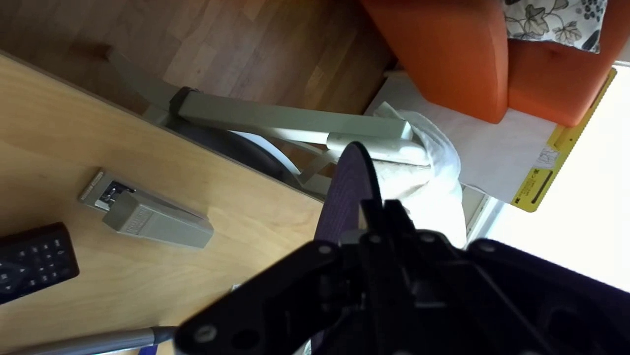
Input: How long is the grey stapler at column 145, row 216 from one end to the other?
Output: Roughly 13.9 centimetres.
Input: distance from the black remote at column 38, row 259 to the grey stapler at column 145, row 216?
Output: Roughly 9.6 centimetres.
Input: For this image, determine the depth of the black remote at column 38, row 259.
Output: Roughly 32.5 centimetres.
